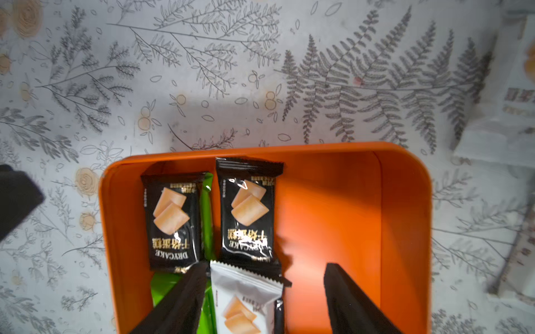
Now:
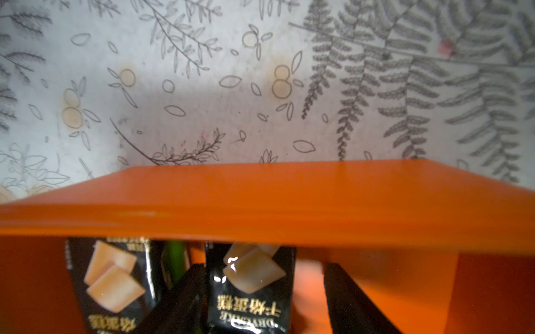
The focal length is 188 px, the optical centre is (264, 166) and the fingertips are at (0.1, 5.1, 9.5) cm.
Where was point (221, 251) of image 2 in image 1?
[230, 199]
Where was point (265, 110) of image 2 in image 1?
[261, 116]
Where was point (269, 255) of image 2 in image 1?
[258, 199]
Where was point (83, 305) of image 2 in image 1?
[150, 231]
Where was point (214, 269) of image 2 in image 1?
[226, 211]
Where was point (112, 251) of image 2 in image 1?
[172, 194]
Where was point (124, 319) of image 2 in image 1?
[174, 239]
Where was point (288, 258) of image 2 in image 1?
[270, 198]
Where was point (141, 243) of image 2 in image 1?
[190, 187]
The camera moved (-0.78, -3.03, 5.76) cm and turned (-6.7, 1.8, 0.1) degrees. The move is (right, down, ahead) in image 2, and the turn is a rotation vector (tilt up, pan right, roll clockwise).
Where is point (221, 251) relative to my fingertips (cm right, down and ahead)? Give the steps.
In image 1: (230, 199)
Lens distortion: small
Corrected for the turn = (230, 199) rotated by (6.7, -1.8, -0.1) degrees = (224, 177)
Disparity in y = 177 - 251 = -74 px
Pixels from centre = 177 - 166 = 11 px
Depth = (focal length · move down - pixels from centre · move ahead) / disparity = (188 · (-3.03) - 11 · 5.76) / (-74) = (-569.64 - 63.36) / (-74) = -633 / (-74) = 8.6 cm
Right of the camera ≈ -2.0 cm
Down from the camera ≈ 3.6 cm
From the fingertips = (right, down, depth) - fingertips = (-2.0, 3.6, 8.6) - (0.1, 5.1, 9.5) = (-2.1, -1.5, -0.9) cm
Is that point where the fingertips would close? maybe
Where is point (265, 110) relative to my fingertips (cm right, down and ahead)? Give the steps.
In image 1: (261, 116)
Lens distortion: small, but non-square pixels can throw off triangulation
Depth ≈ 8.9 cm
Right of the camera ≈ 0.0 cm
Down from the camera ≈ -2.5 cm
From the fingertips = (right, down, depth) - fingertips = (0.0, -2.5, 8.9) - (0.1, 5.1, 9.5) = (-0.1, -7.6, -0.6) cm
Is that point where the fingertips would close? no
